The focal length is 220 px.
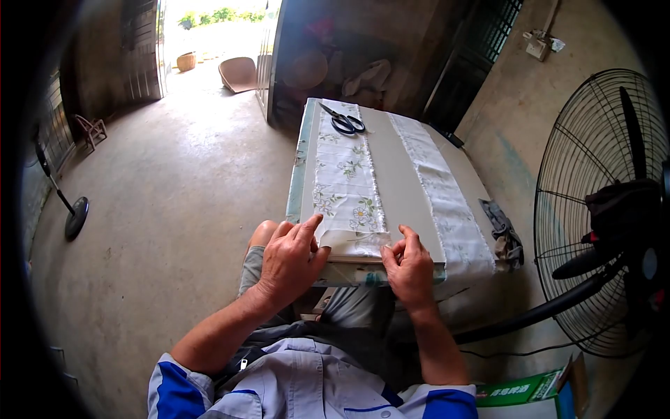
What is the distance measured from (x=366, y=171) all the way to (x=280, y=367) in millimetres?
447

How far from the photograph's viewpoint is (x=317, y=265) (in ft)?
1.056

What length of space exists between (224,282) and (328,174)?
0.759 m

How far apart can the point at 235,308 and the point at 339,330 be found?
0.294 m

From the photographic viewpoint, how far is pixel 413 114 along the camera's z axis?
5.590ft

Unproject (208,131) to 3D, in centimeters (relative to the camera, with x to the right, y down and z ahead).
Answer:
(-110.2, -62.9, 131.7)

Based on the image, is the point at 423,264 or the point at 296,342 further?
the point at 296,342

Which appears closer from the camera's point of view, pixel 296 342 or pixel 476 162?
pixel 296 342

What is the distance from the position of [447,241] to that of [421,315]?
20.9 cm

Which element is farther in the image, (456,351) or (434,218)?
(434,218)

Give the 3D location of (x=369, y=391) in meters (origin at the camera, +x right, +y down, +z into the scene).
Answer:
(0.033, 0.307, 0.274)

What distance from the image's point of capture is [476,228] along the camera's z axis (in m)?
0.503

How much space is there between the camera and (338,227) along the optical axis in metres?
0.395

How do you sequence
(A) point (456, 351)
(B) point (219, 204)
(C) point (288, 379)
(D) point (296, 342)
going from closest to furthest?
(C) point (288, 379), (A) point (456, 351), (D) point (296, 342), (B) point (219, 204)

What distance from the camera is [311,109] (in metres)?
0.639

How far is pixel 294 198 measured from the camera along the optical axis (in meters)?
0.419

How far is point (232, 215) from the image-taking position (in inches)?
40.10

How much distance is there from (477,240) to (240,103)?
2077 mm

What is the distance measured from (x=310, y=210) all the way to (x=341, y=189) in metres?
0.091

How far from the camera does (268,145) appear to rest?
139.5cm

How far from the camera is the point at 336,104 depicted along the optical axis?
68.2 cm

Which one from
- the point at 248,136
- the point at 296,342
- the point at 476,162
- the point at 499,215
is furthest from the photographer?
the point at 248,136

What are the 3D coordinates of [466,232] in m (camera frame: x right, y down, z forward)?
(0.294, 0.050, 0.484)
